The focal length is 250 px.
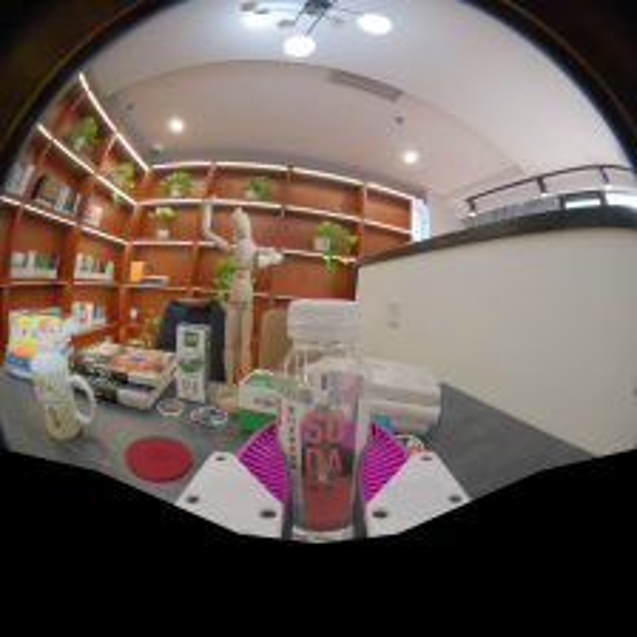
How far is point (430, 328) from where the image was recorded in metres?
0.712

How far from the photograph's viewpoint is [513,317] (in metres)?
0.414

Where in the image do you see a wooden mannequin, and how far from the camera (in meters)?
[234,285], 0.371 meters

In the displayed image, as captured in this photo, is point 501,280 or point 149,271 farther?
point 149,271

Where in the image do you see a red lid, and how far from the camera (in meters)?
[160,456], 0.205 meters

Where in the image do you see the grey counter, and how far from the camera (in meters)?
(484,433), 0.320 meters

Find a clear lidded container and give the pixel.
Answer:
(325, 427)

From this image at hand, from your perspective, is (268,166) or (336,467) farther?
(268,166)

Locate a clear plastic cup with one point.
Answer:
[325,450]

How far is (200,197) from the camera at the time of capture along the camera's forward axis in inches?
75.83

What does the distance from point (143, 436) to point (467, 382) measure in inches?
26.77

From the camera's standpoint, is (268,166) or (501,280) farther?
(268,166)

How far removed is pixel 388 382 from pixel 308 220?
220.2 centimetres

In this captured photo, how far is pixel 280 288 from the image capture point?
226.8cm

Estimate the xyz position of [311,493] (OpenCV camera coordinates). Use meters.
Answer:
(-0.004, 0.082, 0.094)

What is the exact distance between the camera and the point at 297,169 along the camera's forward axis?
2073 millimetres

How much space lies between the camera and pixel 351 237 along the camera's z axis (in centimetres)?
221.6

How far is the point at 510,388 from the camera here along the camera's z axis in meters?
0.397

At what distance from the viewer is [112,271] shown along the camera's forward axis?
1738 mm

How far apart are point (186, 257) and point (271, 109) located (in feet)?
5.158

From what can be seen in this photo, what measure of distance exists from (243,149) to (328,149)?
0.829 meters

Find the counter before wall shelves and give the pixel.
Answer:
(86, 206)

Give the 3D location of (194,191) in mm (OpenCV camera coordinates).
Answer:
(-1252, -1252, 2020)
